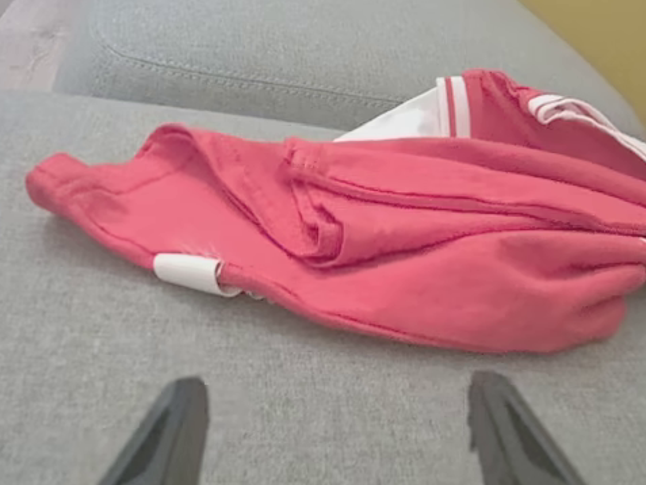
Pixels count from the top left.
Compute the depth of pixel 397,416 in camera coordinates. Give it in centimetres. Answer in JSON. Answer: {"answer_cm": 20.0}
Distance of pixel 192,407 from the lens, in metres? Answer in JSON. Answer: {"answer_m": 0.095}
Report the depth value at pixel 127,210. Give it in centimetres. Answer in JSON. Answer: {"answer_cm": 25.2}
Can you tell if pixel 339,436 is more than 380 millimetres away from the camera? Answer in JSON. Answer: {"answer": false}
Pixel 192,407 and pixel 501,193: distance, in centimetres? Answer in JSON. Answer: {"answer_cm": 21.5}
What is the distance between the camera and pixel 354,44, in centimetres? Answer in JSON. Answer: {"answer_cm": 60.1}
